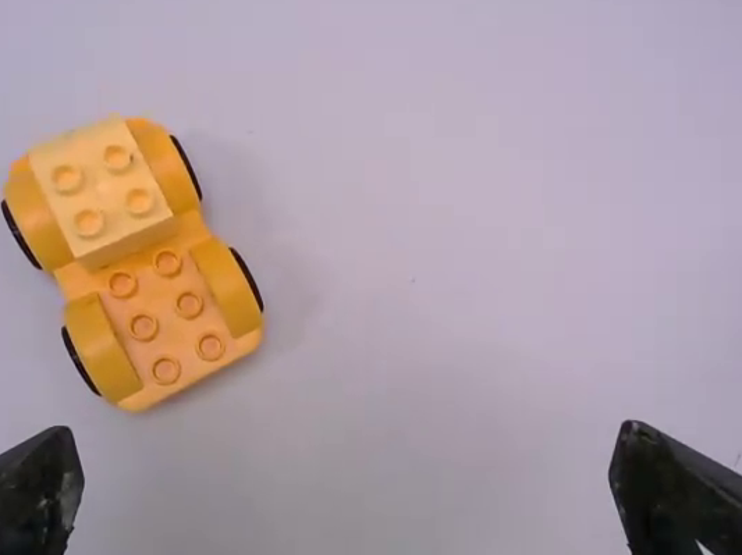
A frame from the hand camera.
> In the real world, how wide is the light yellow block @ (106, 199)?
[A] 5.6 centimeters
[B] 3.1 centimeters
[B] 3.1 centimeters
